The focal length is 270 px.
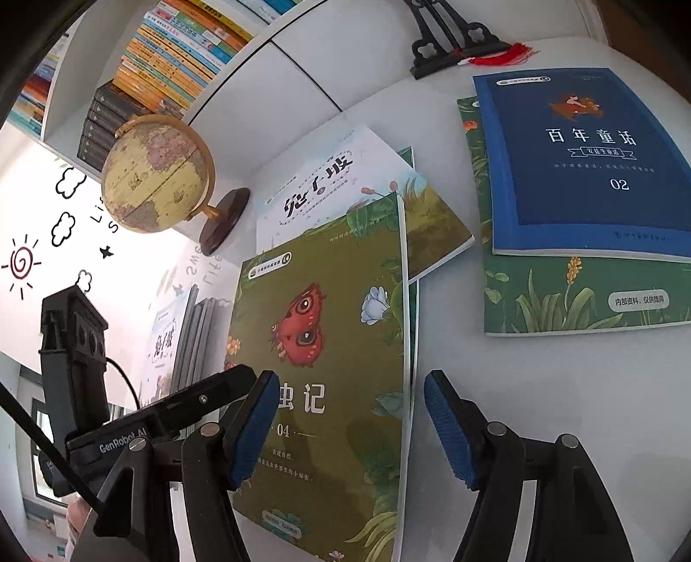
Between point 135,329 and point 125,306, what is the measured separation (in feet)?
0.51

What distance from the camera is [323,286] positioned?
6.85 inches

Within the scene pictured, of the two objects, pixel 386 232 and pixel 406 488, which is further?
pixel 386 232

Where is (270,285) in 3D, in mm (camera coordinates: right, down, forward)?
(-60, 3, 210)

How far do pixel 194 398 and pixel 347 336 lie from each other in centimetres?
9.0

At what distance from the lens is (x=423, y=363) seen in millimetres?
123

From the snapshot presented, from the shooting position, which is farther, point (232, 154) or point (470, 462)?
point (232, 154)

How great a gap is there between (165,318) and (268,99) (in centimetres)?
36.7

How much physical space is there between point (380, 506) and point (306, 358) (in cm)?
9.7

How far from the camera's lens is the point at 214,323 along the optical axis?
0.29 metres

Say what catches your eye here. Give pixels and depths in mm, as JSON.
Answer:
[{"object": "globe", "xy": [159, 172], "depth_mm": 272}]

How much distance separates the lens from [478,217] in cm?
14.1

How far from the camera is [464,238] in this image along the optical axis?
0.433 feet

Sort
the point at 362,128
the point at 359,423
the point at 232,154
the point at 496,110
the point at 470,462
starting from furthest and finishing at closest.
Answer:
1. the point at 232,154
2. the point at 362,128
3. the point at 496,110
4. the point at 359,423
5. the point at 470,462

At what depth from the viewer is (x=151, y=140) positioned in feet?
0.83

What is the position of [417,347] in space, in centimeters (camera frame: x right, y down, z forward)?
(3.6, 3.3, 12.8)

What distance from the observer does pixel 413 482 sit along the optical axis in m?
0.10

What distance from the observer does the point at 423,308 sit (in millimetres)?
137
